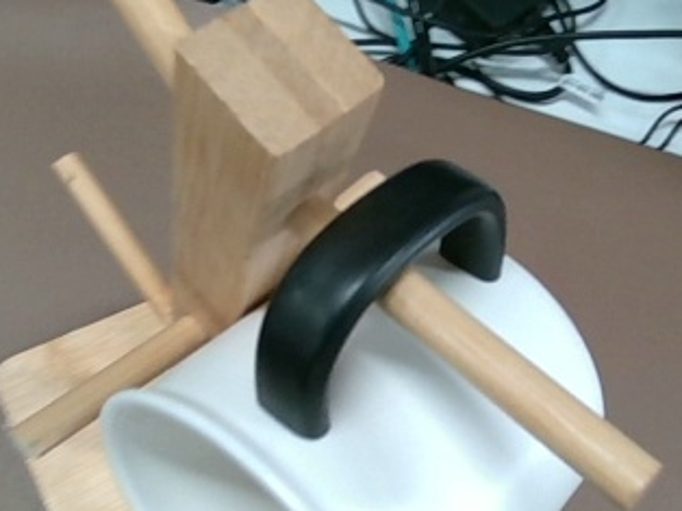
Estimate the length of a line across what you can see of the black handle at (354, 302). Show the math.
Actual span: about 5.8 cm
Edges: (256, 392), (484, 185)
Span in pixels = sqrt((484 - 256)^2 + (392 - 185)^2) = 308 px
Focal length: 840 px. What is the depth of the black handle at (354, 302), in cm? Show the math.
Depth = focal length * actual span / span in pixels = 840 * 5.8 / 308 = 15.8 cm
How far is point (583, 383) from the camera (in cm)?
19.4
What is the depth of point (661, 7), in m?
0.66
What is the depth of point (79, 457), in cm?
41.7
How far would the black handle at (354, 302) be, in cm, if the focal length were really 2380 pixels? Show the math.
Depth = focal length * actual span / span in pixels = 2380 * 5.8 / 308 = 44.8 cm
